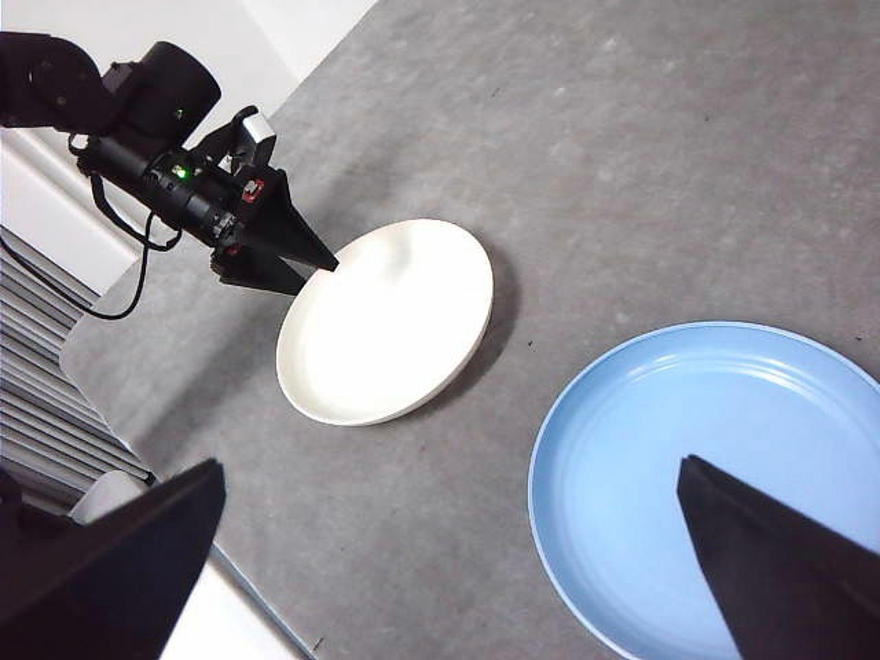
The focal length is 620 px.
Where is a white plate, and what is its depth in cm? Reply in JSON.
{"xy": [380, 330], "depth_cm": 52.6}
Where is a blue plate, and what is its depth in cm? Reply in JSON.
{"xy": [756, 399], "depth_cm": 36.1}
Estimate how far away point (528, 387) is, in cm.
43.6
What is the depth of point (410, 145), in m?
0.663
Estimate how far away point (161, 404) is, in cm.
59.6
